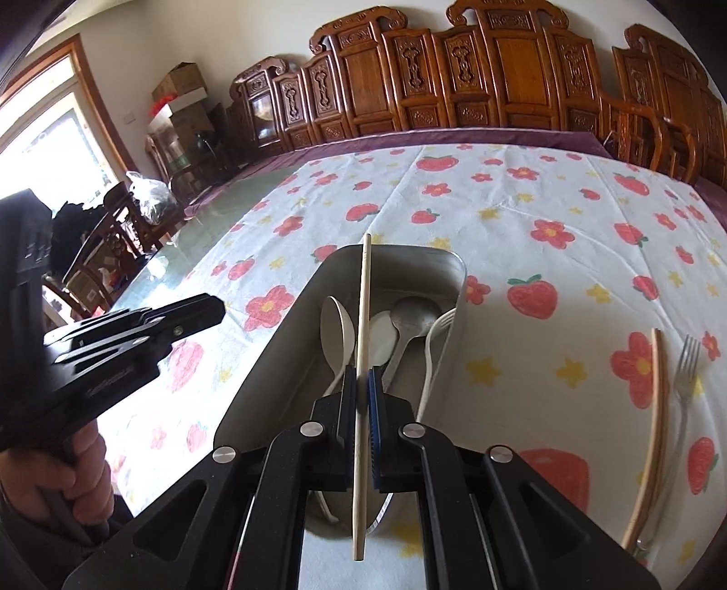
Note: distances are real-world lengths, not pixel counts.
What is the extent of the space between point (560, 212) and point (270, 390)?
376mm

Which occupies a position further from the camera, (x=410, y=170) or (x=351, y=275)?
(x=410, y=170)

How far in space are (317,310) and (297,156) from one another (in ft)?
4.123

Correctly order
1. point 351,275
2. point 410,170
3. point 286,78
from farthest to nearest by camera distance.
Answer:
point 286,78
point 410,170
point 351,275

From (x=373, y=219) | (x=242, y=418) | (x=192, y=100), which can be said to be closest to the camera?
(x=242, y=418)

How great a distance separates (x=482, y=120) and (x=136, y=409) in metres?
1.346

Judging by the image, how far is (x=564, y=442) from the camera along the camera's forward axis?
13.2 centimetres

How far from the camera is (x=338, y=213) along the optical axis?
410 millimetres

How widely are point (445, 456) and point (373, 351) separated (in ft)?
0.460

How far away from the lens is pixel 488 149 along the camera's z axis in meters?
0.449

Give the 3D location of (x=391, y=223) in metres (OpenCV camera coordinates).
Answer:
(0.038, -0.106, 0.349)

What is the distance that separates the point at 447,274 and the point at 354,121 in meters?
1.278

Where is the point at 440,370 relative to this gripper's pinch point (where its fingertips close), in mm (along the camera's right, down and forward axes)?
(42, -2, 18)

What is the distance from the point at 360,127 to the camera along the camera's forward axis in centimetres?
115.0

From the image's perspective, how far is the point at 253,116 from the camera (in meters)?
1.362

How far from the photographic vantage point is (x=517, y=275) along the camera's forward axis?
23.6cm

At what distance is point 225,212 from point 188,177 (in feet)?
3.734

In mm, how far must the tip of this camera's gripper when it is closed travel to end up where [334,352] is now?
95

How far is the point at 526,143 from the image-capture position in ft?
2.240

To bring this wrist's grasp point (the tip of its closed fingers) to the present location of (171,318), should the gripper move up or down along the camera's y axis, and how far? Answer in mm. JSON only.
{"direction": "up", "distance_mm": 30}

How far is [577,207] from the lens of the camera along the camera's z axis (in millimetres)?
272

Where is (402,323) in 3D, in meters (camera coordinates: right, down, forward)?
(0.032, 0.014, 0.222)

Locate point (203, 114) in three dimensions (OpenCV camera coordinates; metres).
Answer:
(-1.084, -1.321, 1.351)

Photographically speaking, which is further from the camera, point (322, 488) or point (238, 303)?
point (238, 303)

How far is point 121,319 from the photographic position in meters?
0.135

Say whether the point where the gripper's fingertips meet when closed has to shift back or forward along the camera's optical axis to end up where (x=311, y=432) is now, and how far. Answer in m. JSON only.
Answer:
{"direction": "back", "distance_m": 0.053}
